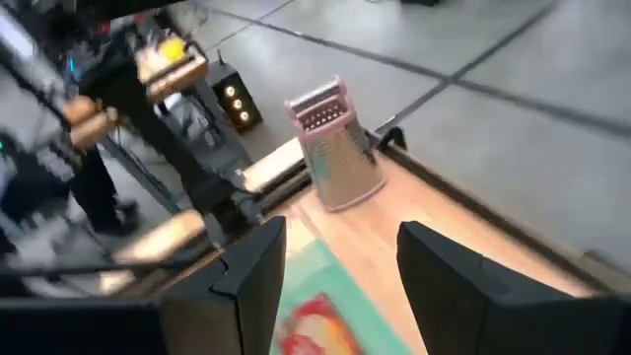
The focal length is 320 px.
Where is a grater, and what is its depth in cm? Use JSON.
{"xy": [347, 176], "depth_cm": 63.4}
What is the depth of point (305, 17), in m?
4.064
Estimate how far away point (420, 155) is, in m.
1.871
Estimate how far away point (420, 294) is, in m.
0.087
